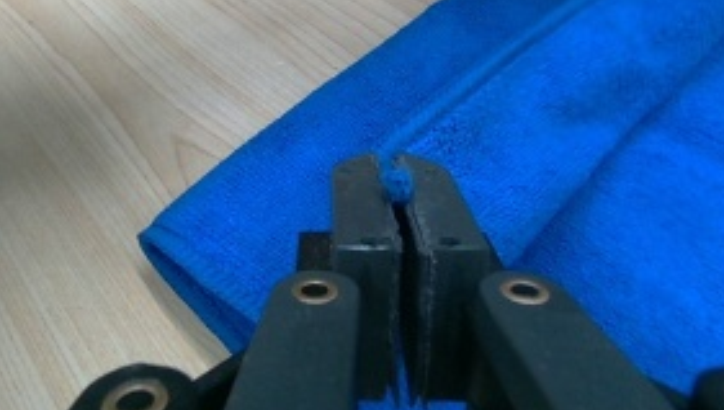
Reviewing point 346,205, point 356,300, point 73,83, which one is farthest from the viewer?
point 73,83

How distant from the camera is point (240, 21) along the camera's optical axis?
24.2 centimetres

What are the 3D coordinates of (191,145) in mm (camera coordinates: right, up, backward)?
(-63, 22, -203)

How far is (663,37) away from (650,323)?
0.306ft

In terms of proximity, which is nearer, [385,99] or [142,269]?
[142,269]

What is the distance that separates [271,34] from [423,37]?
65 mm

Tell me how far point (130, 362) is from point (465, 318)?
0.118 metres

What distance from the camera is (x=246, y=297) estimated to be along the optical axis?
153 millimetres

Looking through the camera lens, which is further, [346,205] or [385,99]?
[385,99]

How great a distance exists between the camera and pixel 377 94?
205mm

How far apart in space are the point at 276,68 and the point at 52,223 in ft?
0.332

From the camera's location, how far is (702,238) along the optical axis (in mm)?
172

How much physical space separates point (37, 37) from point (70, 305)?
143 millimetres

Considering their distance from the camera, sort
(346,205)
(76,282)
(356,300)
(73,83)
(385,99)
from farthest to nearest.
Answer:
1. (73,83)
2. (385,99)
3. (76,282)
4. (346,205)
5. (356,300)

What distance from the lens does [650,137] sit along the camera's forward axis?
0.631 ft

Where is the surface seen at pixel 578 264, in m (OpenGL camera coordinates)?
(0.063, -0.017, -0.167)

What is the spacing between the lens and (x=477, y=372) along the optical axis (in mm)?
73

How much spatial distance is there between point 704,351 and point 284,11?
198 mm

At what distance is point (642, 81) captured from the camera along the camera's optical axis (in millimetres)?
177

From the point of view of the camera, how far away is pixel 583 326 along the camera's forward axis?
65mm

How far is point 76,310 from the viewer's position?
16.9 centimetres

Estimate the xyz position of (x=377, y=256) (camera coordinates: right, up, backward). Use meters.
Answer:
(0.002, -0.007, -0.078)
